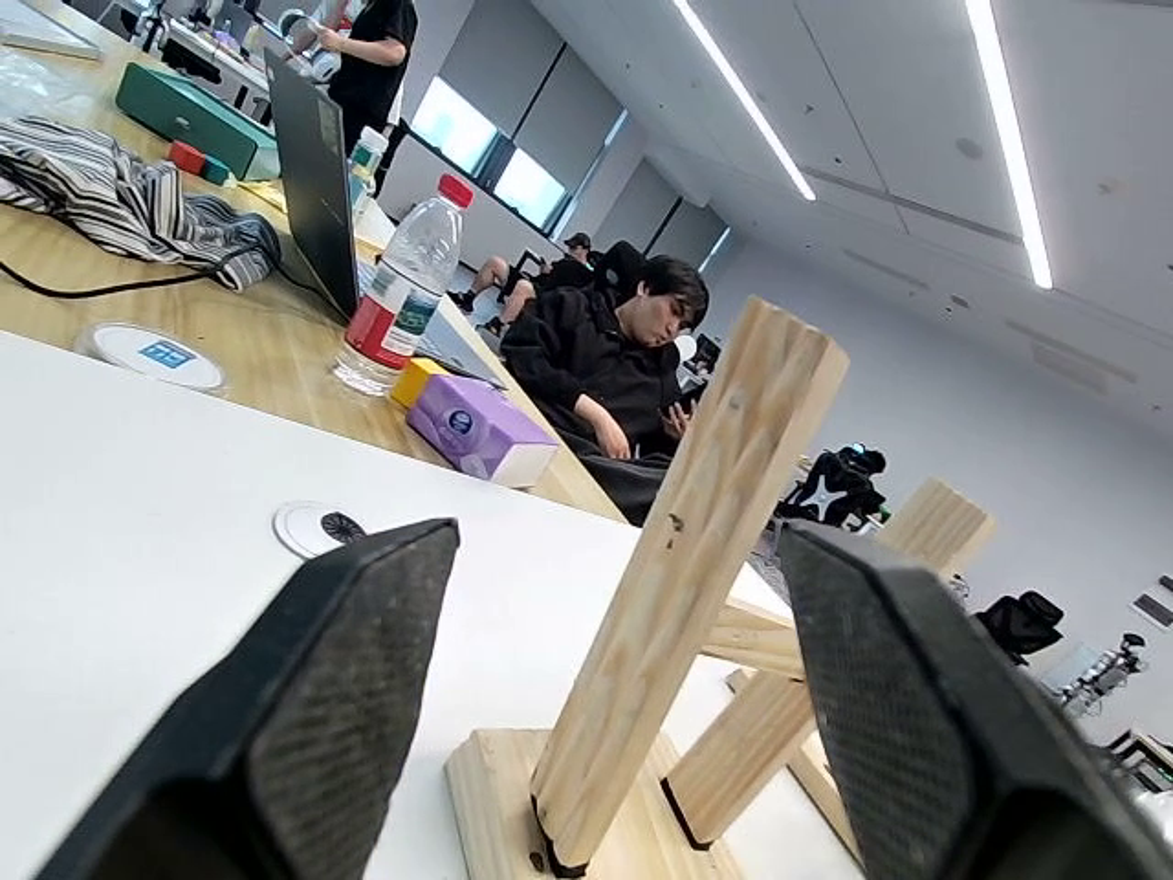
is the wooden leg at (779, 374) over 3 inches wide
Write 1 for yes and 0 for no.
0

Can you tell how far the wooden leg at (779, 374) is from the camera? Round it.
6 inches

